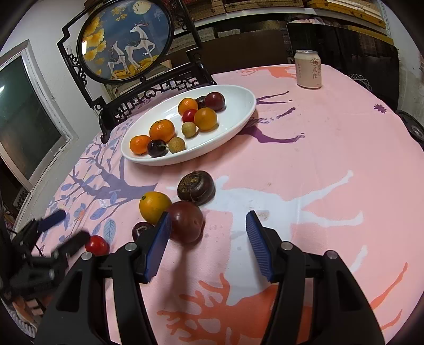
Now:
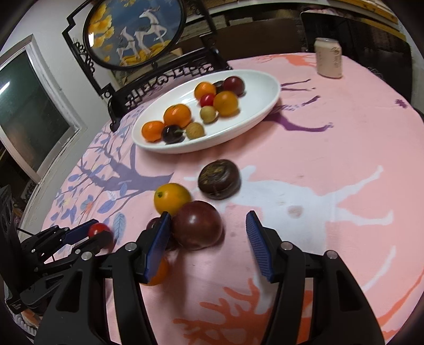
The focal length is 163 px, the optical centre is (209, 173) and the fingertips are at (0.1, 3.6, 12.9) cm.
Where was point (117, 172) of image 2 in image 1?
[107, 182]
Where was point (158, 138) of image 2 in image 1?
[144, 152]
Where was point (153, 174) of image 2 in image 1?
[140, 184]
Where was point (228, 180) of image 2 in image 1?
[202, 188]
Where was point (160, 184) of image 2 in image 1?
[145, 192]
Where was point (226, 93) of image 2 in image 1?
[205, 109]
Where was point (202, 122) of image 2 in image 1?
[184, 137]
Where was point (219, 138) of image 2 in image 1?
[197, 152]
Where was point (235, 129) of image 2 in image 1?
[212, 143]
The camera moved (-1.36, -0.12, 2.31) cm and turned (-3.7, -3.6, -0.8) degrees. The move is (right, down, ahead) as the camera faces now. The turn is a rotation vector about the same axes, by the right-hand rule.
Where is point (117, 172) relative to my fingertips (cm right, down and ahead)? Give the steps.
Match in image 1: (107, 182)
Lens distortion: too large to triangulate
Depth ≈ 25.3 cm
Right of the camera ≈ -16.1 cm
Down from the camera ≈ -0.1 cm
From the fingertips = (right, down, depth) − fingertips = (-16.1, -0.1, 25.3) − (0.1, 3.6, 12.9) = (-16.2, -3.7, 12.4) cm
Between the fingers? no
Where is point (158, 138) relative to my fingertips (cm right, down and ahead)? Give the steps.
Match in image 1: (144, 152)
Lens distortion: small
Corrected for the turn = (144, 152) rotated by (3.7, 3.6, 0.8) degrees = (155, 141)
Parallax in x = 155 − 158 = -3 px, too small to triangulate
Depth ≈ 23.7 cm
Right of the camera ≈ -7.8 cm
Down from the camera ≈ -5.2 cm
From the fingertips = (right, down, depth) − fingertips = (-7.8, -5.2, 23.7) − (0.1, 3.6, 12.9) = (-7.9, -8.8, 10.8) cm
Between the fingers? no
